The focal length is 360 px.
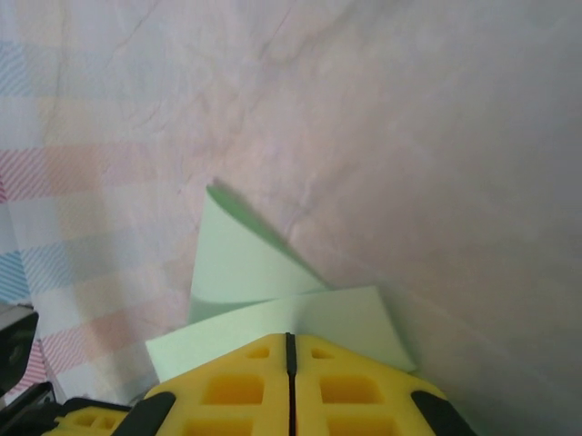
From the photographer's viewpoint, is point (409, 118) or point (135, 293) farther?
point (135, 293)

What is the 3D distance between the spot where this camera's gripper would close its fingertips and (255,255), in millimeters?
28

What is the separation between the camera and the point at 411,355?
0.071 m

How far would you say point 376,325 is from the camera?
73 mm

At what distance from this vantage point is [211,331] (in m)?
0.119

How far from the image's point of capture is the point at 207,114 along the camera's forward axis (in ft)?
0.345

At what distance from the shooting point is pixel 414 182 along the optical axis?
0.063 m

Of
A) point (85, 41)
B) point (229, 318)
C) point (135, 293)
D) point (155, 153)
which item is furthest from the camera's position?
point (135, 293)

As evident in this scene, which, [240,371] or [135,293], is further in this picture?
[135,293]

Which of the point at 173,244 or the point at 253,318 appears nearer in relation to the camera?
the point at 253,318

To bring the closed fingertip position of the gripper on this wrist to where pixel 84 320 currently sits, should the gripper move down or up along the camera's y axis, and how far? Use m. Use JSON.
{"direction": "down", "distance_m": 0.052}

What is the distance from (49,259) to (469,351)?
0.426 m

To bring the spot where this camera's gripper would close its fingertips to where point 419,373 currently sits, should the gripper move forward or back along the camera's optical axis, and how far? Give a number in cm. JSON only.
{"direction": "back", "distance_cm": 2.3}

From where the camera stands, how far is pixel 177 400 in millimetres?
61

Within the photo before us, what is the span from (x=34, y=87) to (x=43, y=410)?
0.221m

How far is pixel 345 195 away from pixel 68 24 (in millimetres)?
187

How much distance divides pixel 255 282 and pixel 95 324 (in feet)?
0.773

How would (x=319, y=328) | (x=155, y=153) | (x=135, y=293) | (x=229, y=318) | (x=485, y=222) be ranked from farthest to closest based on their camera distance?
(x=135, y=293) → (x=155, y=153) → (x=229, y=318) → (x=319, y=328) → (x=485, y=222)

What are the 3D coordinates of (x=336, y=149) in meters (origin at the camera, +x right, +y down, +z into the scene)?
(0.010, -0.014, 0.074)

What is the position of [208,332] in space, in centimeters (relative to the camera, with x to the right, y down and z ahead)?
(-2.6, 3.9, 12.1)

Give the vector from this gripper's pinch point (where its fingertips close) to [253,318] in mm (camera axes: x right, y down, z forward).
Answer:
(-11, -7, 10)

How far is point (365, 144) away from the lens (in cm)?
6.9

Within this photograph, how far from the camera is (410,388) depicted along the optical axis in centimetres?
6.3

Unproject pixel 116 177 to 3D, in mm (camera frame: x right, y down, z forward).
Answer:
(-83, -20, 173)

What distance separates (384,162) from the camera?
0.218 ft

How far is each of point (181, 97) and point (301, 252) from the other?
0.215 ft

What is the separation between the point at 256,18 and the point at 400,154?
0.048m
